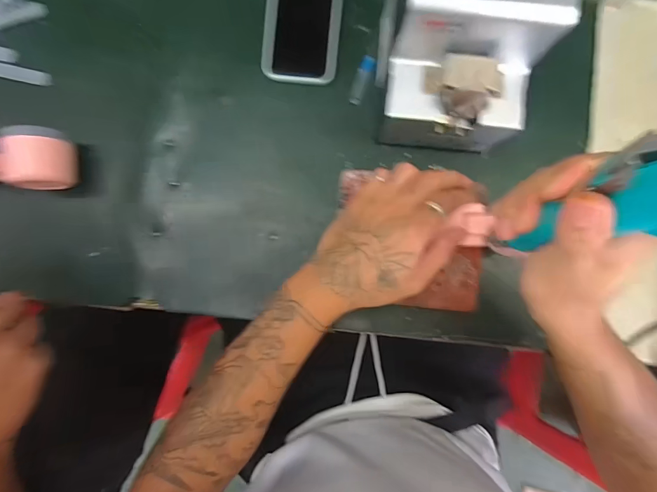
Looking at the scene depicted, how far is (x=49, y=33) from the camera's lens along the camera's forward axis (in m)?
0.397

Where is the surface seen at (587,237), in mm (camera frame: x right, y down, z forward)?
(138, -4, 195)

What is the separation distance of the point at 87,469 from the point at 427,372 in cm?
50.7

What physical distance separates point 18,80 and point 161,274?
265 millimetres

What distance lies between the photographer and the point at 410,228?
0.298 m

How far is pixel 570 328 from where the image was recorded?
0.268 metres

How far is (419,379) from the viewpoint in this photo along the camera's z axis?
624 millimetres

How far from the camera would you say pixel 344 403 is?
49.7 centimetres

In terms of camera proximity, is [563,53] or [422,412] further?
[422,412]

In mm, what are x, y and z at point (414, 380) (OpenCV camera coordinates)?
(148, 233, 629)

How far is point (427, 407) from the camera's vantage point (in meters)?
0.485

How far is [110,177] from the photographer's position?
0.399 metres

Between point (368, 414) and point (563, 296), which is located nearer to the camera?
point (563, 296)

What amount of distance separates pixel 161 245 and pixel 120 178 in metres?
0.088

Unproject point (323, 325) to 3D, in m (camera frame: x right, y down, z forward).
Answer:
(-0.005, 0.069, 0.315)

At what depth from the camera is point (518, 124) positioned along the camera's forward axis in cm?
32.4

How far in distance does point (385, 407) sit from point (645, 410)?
27.0 cm

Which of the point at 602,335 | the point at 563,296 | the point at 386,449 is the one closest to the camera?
the point at 563,296

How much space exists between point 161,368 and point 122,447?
0.112 m

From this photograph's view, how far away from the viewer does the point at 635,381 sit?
281mm

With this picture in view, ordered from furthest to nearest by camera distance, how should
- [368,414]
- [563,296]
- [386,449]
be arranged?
[368,414]
[386,449]
[563,296]

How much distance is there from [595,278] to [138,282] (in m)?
0.413

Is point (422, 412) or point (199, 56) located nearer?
point (199, 56)
